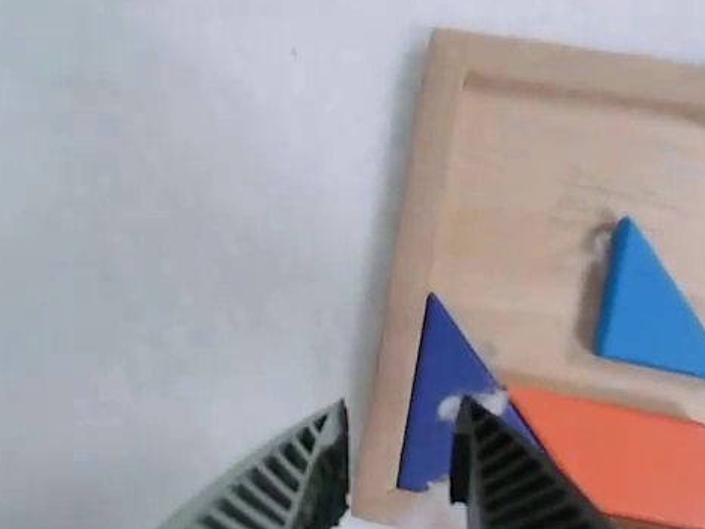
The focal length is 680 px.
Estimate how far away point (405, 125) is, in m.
0.178
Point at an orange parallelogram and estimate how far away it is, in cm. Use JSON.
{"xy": [647, 467], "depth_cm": 16.8}
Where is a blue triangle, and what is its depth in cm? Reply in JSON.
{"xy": [650, 327], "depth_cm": 16.7}
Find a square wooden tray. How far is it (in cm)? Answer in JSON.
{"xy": [546, 140], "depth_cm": 17.4}
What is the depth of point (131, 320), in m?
0.183
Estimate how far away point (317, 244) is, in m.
0.179
